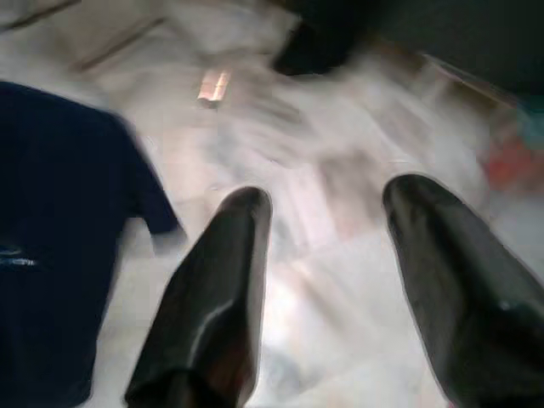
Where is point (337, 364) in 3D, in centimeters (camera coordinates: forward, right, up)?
(88.7, 17.1, -42.7)

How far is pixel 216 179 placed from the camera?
3.431 feet

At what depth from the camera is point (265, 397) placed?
32.74 inches

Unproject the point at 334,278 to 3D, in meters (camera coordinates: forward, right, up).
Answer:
(0.980, 0.179, -0.225)

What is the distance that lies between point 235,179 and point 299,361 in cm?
54.5

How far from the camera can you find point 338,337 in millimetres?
914

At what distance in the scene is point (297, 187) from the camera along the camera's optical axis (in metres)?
1.100

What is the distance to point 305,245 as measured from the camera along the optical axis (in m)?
1.011

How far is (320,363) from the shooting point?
0.881 metres

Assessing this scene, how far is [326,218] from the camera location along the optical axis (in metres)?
1.068

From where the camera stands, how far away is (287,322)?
909 millimetres

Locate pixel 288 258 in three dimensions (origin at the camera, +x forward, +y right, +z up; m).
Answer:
(0.983, 0.047, -0.169)

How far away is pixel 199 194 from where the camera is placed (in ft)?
3.304
